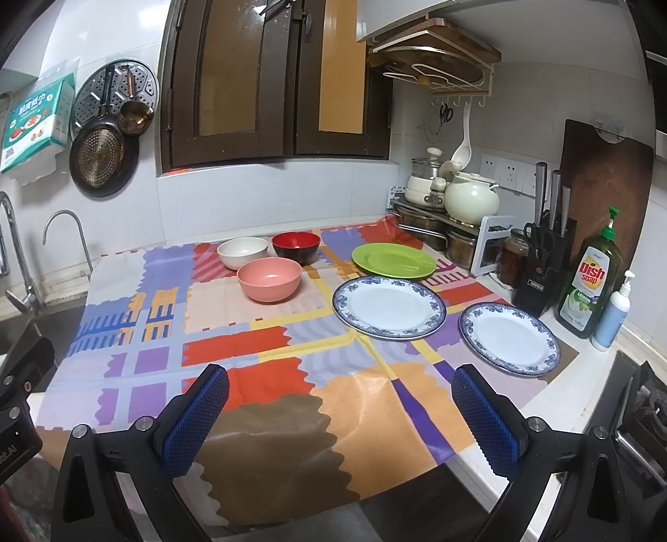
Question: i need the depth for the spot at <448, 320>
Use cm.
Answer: 47.7 cm.

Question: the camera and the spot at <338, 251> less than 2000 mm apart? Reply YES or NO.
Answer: YES.

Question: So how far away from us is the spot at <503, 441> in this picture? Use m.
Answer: 0.058 m.

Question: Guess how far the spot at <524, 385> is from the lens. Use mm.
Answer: 313 mm.

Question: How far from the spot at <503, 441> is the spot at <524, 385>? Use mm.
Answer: 374 mm.

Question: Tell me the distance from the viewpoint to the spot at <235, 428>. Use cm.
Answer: 26.6 cm.

